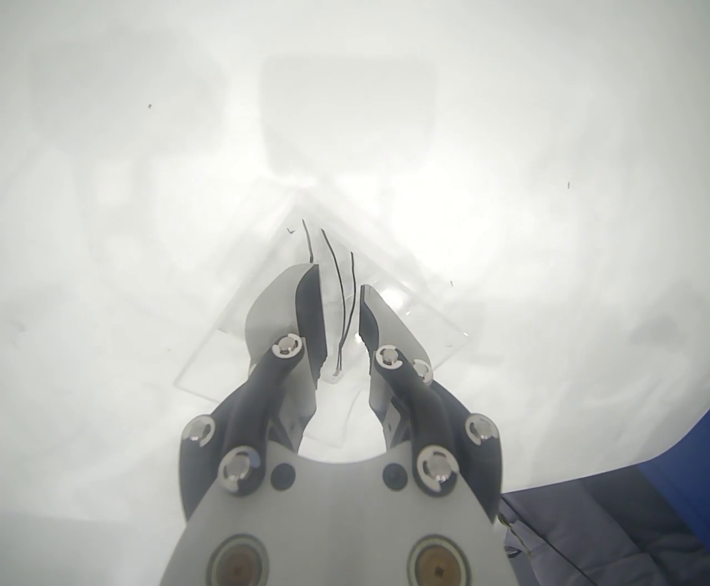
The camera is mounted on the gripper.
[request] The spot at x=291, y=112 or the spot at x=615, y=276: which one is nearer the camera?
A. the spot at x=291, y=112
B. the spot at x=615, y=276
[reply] A. the spot at x=291, y=112
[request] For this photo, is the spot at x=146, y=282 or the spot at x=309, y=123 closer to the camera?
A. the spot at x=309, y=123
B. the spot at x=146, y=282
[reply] A. the spot at x=309, y=123
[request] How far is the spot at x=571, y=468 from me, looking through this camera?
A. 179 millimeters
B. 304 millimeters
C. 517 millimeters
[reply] B. 304 millimeters
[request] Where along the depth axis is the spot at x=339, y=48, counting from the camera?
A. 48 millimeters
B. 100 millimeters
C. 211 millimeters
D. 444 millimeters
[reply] B. 100 millimeters
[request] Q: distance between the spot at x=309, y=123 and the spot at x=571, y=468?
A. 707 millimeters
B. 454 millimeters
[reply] B. 454 millimeters
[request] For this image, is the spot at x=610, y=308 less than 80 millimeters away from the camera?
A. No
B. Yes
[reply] A. No
